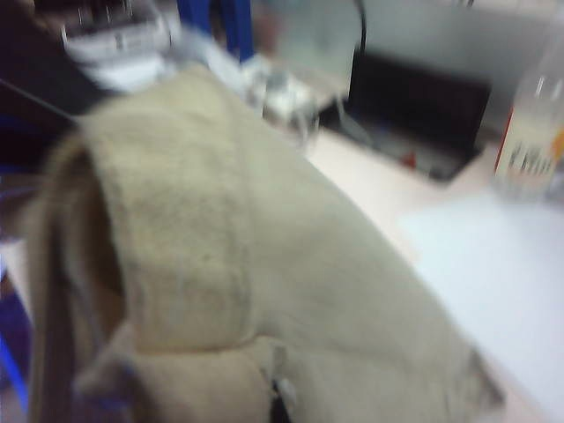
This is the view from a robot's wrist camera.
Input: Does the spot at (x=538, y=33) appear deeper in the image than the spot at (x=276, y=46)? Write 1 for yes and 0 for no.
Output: 0
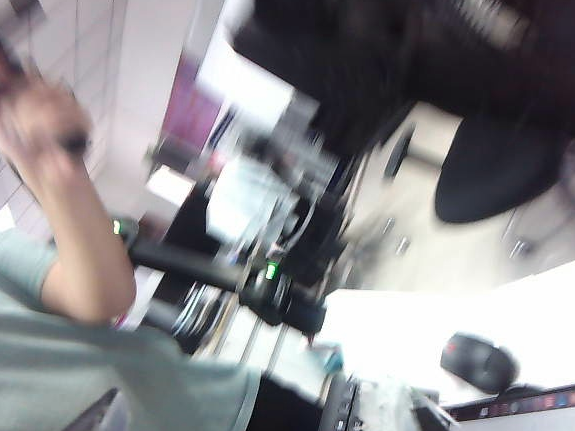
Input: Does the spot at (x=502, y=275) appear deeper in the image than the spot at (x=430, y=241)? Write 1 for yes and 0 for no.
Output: 0
